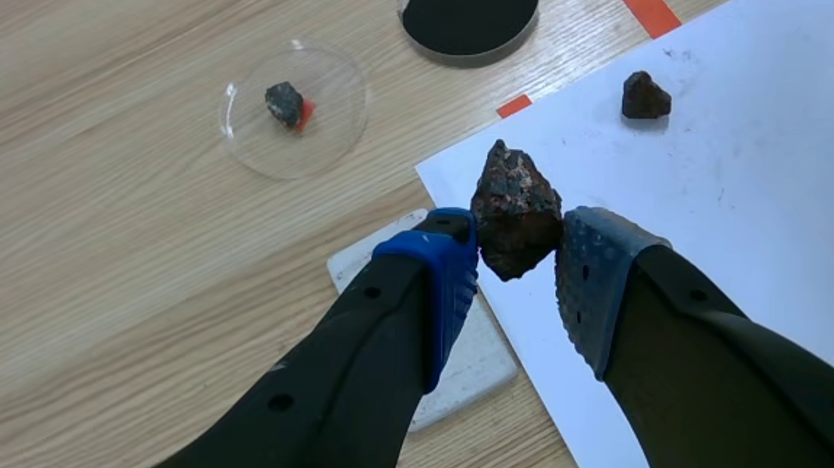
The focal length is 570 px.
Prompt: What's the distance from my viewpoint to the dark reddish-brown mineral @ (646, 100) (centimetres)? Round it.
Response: Its depth is about 30 cm.

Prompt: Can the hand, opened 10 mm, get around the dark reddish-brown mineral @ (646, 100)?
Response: No.

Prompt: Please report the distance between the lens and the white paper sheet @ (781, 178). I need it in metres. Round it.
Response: 0.30 m or so.

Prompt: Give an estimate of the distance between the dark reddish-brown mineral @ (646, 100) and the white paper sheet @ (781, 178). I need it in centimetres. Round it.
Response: Estimated: 8 cm.

